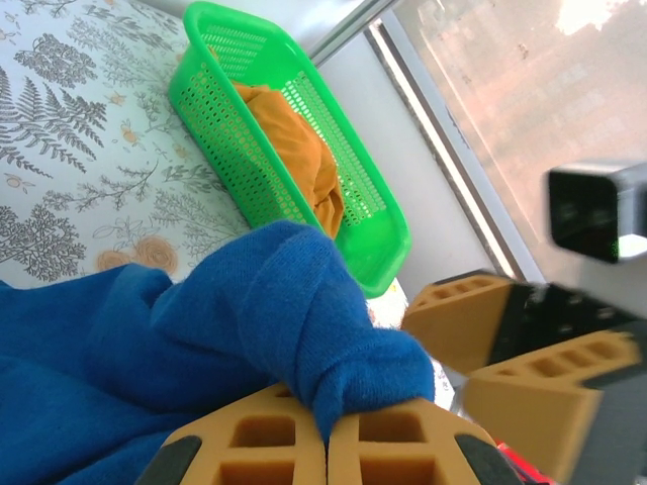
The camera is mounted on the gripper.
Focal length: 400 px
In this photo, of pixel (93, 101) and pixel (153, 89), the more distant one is pixel (153, 89).
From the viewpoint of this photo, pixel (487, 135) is 74.7 cm away.
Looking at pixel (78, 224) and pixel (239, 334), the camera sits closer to pixel (239, 334).
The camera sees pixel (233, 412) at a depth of 7.1 cm.
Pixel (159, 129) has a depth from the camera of 42.6 cm.
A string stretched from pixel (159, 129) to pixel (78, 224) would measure 16.0 cm.
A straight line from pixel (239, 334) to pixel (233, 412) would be 1.7 cm long.
